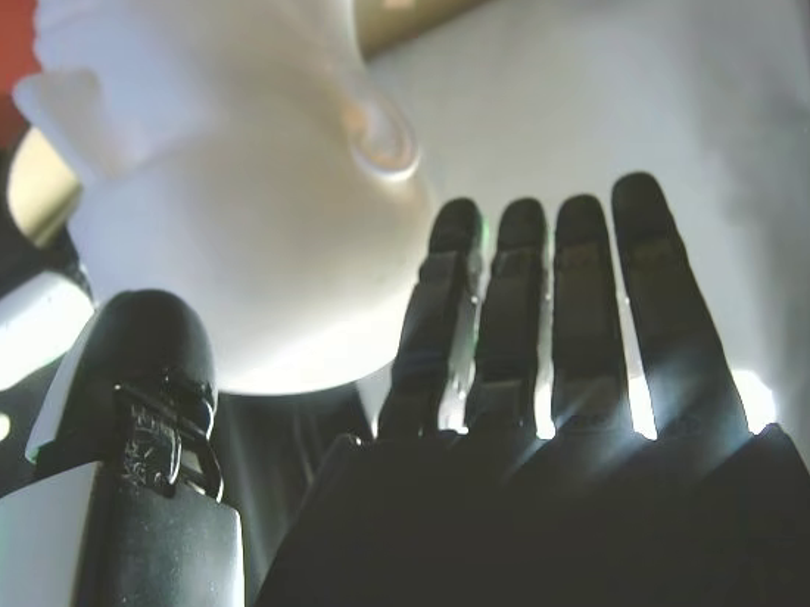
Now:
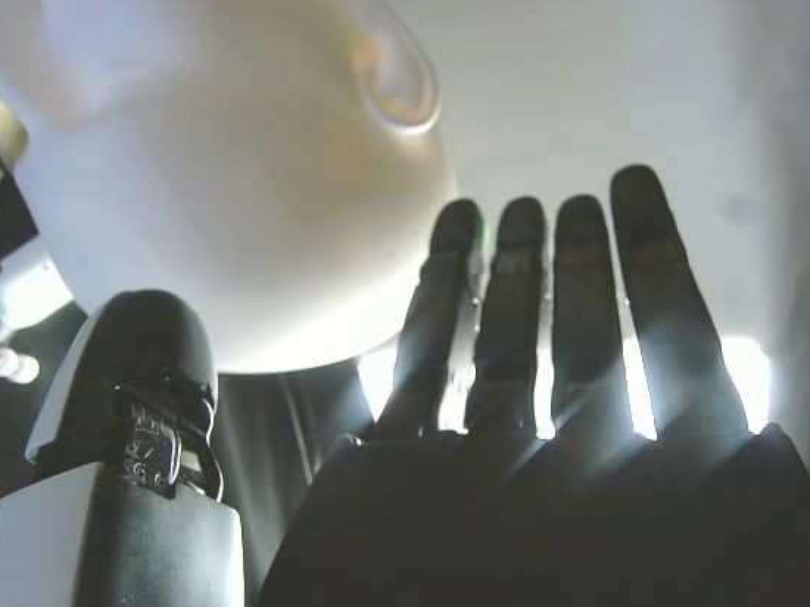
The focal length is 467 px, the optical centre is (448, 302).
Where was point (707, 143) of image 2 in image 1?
[680, 190]
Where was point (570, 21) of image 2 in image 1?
[545, 94]
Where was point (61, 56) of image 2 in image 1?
[113, 125]
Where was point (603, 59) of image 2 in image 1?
[577, 123]
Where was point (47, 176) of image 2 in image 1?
[96, 218]
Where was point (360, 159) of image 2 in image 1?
[350, 199]
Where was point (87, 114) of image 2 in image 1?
[131, 167]
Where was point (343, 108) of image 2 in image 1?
[336, 159]
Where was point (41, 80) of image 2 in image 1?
[97, 144]
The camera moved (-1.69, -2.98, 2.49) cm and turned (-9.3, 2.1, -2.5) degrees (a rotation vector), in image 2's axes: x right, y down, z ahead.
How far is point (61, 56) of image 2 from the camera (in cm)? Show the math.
Same point in image 1: (113, 125)
Lens distortion: too large to triangulate
Depth ≈ 14.8 cm
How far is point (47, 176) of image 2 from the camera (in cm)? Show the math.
Same point in image 1: (96, 218)
Lens distortion: too large to triangulate
Depth ≈ 15.8 cm
